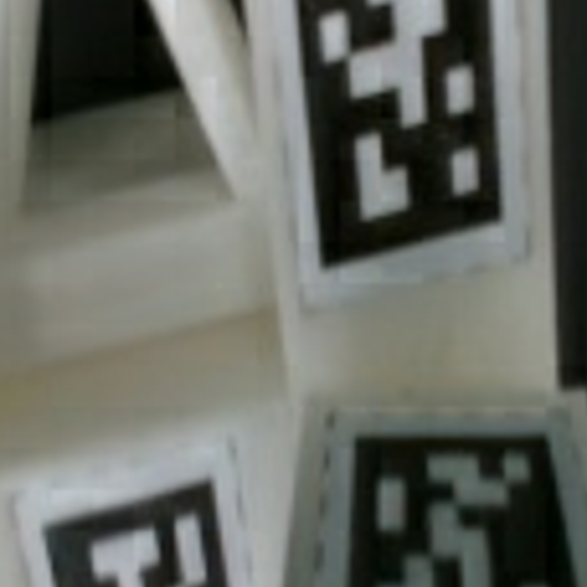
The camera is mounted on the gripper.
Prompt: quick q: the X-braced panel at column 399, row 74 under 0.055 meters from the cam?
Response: Nope

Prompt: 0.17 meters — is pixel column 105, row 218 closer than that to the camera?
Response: Yep

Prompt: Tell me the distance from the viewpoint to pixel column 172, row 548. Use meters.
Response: 0.120 meters

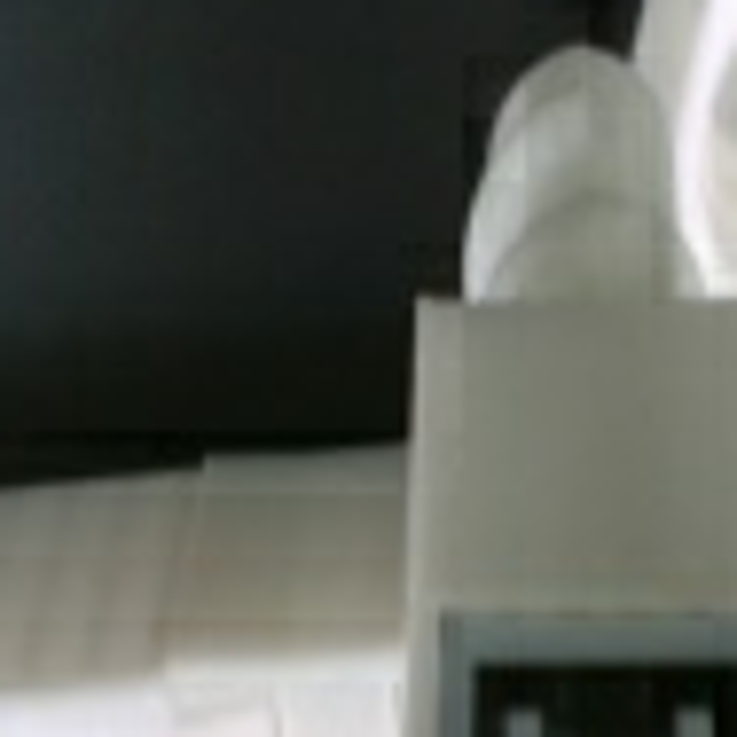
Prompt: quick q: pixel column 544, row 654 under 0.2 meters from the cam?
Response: Yep

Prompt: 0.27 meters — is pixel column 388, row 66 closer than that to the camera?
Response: Yep

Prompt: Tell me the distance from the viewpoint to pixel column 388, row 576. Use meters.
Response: 0.201 meters

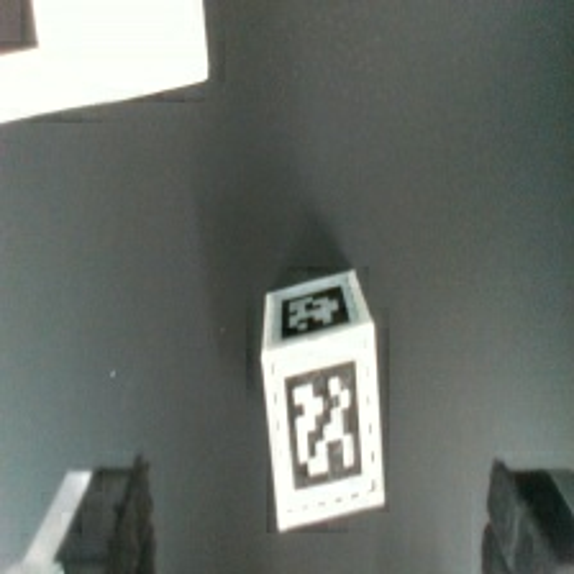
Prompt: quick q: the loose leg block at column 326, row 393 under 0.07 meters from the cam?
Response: Nope

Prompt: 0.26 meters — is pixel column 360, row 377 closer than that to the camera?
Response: Yep

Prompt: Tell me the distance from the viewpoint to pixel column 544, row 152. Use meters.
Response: 0.134 meters

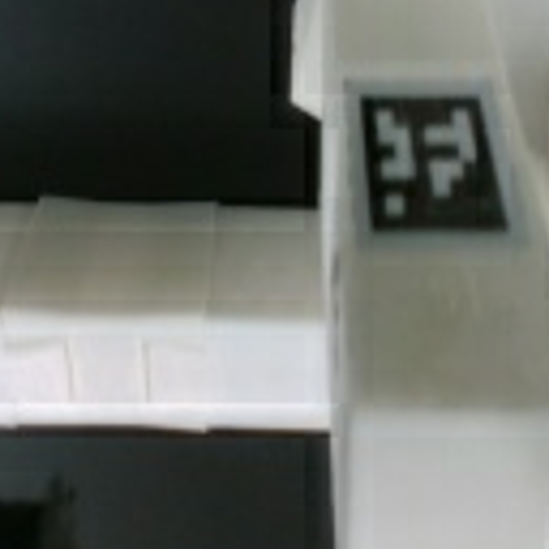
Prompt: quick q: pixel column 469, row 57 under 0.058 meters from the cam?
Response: Nope

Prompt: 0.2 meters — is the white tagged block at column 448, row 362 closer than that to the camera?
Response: Yep

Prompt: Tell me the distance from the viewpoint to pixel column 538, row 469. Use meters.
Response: 0.083 meters

